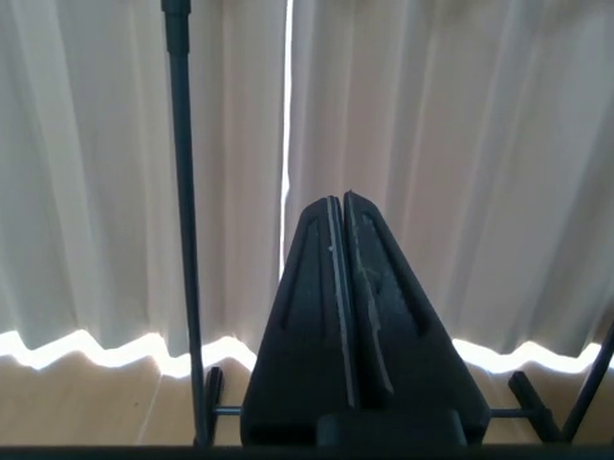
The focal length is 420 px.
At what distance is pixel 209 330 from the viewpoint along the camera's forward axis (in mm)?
1022

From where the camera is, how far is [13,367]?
3.125ft

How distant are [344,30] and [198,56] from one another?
0.885 ft

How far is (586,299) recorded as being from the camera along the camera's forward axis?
1.03 metres

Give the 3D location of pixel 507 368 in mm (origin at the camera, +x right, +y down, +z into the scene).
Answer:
(520, 362, 1072)

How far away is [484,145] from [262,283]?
0.56m

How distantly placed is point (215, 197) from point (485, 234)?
61.2 centimetres

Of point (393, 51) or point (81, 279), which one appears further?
point (81, 279)

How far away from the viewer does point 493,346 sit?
1084 millimetres

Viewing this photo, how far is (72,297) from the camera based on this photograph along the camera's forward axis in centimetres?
100.7

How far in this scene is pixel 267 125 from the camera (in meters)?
0.81

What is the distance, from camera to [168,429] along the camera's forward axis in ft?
2.74

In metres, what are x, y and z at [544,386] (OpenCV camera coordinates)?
(0.590, 0.391, 1.024)

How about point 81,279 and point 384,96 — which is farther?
point 81,279

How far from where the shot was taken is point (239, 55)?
30.33 inches

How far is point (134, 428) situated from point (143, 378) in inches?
5.06

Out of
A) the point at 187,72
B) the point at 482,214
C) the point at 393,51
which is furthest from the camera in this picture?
the point at 482,214

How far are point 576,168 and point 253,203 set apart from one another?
68.4 cm

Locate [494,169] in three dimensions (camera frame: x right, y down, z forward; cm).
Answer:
(39.2, -12.7, 86.8)

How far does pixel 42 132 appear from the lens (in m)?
0.83

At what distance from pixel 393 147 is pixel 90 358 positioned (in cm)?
86.5

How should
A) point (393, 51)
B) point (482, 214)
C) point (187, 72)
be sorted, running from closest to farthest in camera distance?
point (187, 72)
point (393, 51)
point (482, 214)

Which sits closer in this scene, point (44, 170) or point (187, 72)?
point (187, 72)
